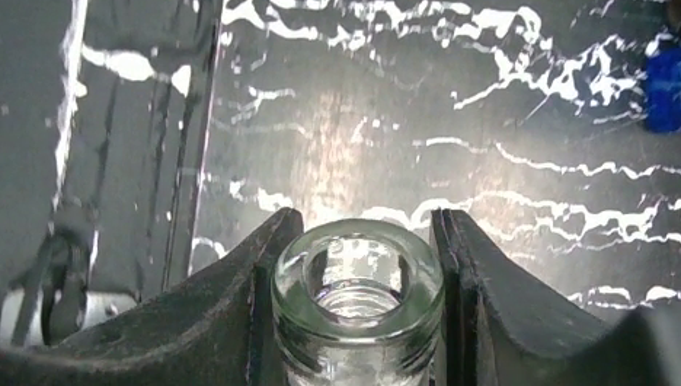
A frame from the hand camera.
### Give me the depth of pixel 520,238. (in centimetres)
approx. 43.1 centimetres

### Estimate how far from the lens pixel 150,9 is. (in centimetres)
approx. 37.6 centimetres

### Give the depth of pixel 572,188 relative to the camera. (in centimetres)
approx. 43.9 centimetres

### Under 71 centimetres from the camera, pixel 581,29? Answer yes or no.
yes

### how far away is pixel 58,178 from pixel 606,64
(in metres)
approx. 0.369 metres

